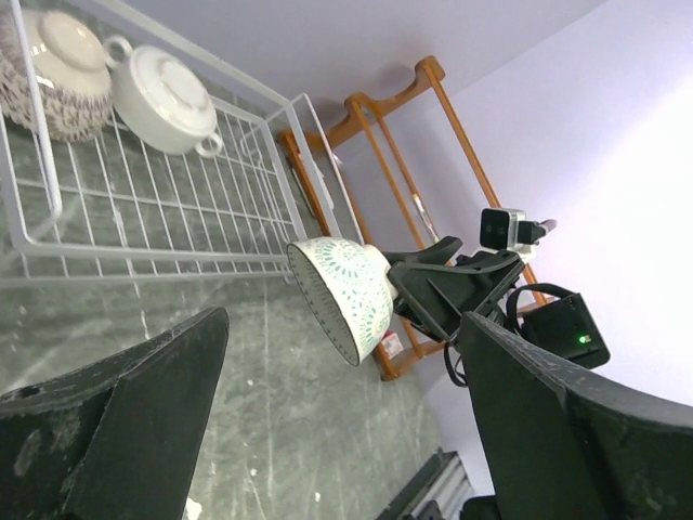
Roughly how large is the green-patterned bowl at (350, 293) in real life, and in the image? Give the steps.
Physical size ≈ 9.1 cm
Opposite edges: (321, 238), (380, 339)
Apparent size = √((380 − 321)² + (339 − 238)²) = 117 px
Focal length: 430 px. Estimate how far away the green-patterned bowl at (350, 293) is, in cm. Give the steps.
Depth = focal length × physical size / apparent size = 430 × 9.1 / 117 = 33.4 cm
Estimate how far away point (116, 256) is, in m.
0.291
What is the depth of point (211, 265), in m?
0.516
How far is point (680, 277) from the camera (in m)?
0.729
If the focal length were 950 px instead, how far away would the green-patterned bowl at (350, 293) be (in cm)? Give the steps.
Depth = focal length × physical size / apparent size = 950 × 9.1 / 117 = 73.9 cm
